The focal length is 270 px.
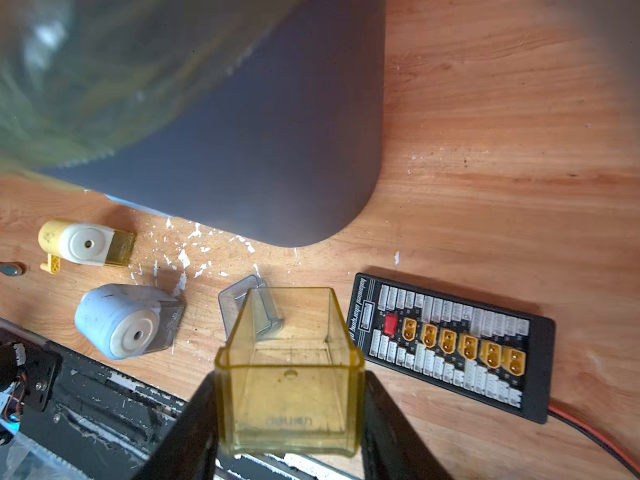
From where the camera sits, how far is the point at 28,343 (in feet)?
1.244

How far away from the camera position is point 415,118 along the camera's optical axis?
287mm

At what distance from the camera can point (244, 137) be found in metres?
0.100

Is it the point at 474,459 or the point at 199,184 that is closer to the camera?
the point at 199,184

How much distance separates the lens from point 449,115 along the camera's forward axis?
0.278 m

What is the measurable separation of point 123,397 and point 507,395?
16.02 inches

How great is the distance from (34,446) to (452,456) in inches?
20.86

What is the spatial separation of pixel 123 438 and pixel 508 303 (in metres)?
0.437

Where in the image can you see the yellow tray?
[289, 412]

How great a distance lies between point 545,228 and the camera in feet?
0.792

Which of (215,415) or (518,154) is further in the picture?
(518,154)

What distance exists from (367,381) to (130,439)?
1.226 feet

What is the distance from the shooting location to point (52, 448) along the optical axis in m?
0.332

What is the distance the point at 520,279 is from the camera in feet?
0.785

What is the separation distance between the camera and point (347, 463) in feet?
0.806

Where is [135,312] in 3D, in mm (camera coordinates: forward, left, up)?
(249, 184, -67)

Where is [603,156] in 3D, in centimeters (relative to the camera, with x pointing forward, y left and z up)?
(24.1, -22.5, 6.3)

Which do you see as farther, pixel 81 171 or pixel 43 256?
pixel 43 256
